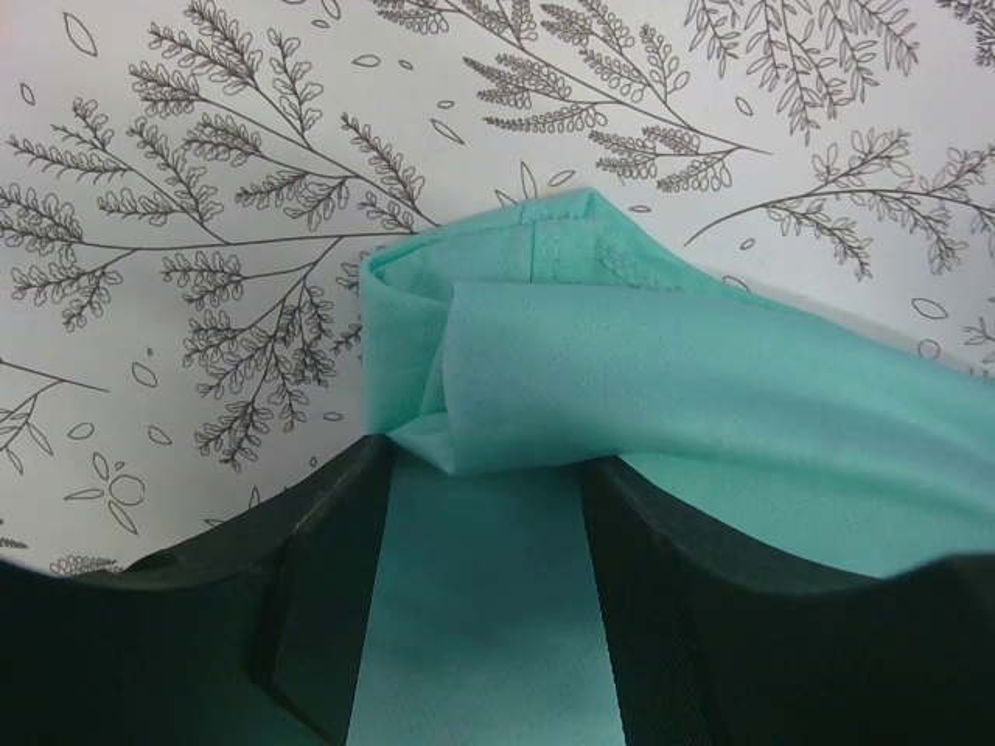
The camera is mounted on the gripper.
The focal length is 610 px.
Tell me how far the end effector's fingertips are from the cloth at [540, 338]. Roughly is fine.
3 cm.
